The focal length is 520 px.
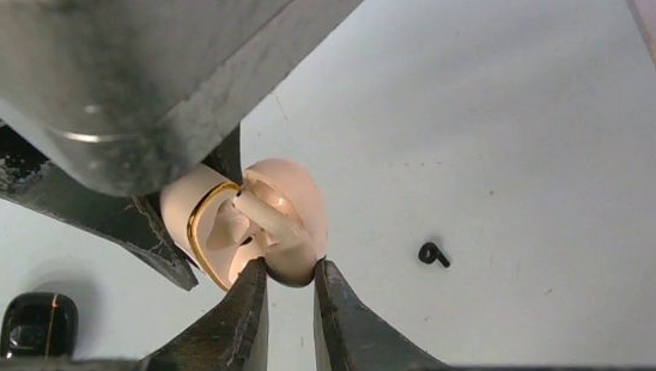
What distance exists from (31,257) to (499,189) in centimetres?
37.8

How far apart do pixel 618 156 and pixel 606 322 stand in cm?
16.2

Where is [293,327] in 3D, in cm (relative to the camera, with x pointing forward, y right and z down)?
(38.4, -2.6, 10.7)

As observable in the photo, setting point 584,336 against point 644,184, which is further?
point 644,184

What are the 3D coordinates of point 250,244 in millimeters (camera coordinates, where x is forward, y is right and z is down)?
(158, -24, 18)

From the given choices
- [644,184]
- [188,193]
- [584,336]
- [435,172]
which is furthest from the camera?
[644,184]

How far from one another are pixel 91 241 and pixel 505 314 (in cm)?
34.3

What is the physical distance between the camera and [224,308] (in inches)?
4.02

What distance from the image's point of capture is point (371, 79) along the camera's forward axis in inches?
17.20

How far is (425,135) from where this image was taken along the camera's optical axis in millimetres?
448

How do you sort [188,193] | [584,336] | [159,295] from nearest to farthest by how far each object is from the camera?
[188,193] → [159,295] → [584,336]

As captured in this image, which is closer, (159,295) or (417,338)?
(159,295)

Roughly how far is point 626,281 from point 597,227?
60 mm

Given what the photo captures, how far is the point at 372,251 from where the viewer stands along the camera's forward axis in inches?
16.35

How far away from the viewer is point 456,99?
18.27 inches

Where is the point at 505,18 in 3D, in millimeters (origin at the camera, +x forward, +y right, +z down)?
(496, 164, -154)

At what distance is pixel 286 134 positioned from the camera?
0.40 m

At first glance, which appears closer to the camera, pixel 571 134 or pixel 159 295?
pixel 159 295

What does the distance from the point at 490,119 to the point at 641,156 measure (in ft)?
0.59

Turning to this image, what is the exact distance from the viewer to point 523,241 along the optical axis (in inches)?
18.48

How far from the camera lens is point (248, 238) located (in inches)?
6.26

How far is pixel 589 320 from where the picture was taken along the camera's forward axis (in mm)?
483

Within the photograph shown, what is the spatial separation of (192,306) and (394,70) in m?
0.25
